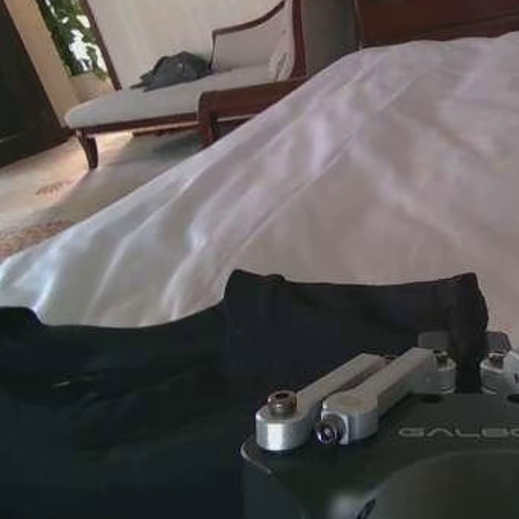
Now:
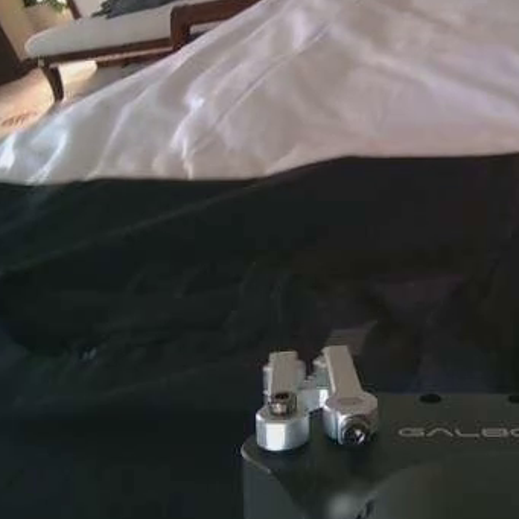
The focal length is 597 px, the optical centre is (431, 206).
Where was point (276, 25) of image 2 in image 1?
[296, 133]
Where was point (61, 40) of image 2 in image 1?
[99, 112]
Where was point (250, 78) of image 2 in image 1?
[259, 212]
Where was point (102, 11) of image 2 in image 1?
[141, 83]
